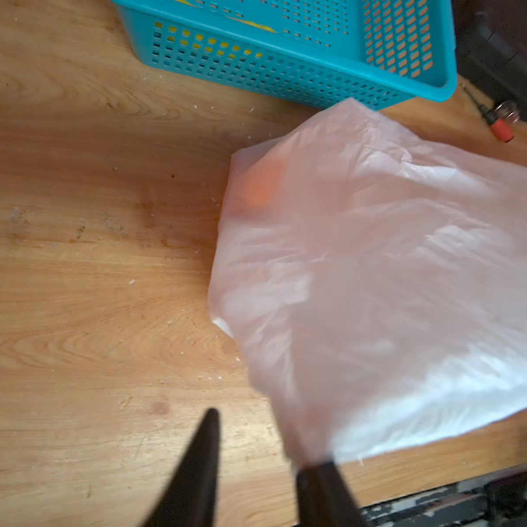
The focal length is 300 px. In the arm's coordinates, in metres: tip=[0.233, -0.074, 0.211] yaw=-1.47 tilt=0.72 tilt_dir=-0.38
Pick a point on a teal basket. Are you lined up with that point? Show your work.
Teal basket: pixel (310, 52)
Going straight down, the gripper lands at: (171, 345)
Gap right in the image ≈ 0.088 m
Gap up in the image ≈ 0.225 m
Image right, in the arm's axes = (cos(yaw), sin(yaw)) = (cos(-1.47), sin(-1.47)) = (0.101, -0.995)
Image up, in the arm's axes = (-sin(yaw), cos(yaw)) = (0.995, 0.101)
Move = gap right * image right + gap up * image up = 0.088 * (0.101, -0.995) + 0.225 * (0.995, 0.101) = (0.233, -0.065) m
New position = tip + move = (0.233, -0.074) + (0.233, -0.065) = (0.466, -0.139) m
Length of the move = sqrt(0.233^2 + (-0.065)^2) = 0.242 m
Lined up (within 0.02 m)? 0.242 >= 0.02, so no
